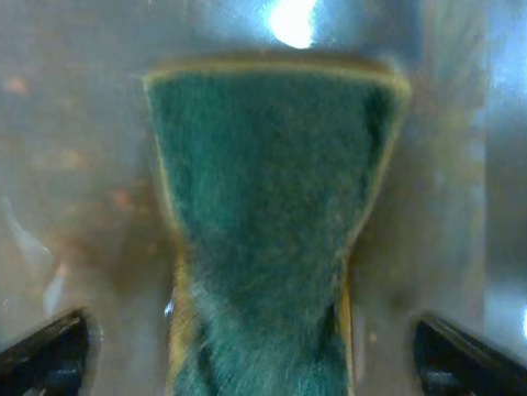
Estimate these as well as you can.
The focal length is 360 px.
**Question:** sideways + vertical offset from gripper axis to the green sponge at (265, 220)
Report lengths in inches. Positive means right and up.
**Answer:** (0.1, 1.3)

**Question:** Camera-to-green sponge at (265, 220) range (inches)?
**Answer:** 3.1

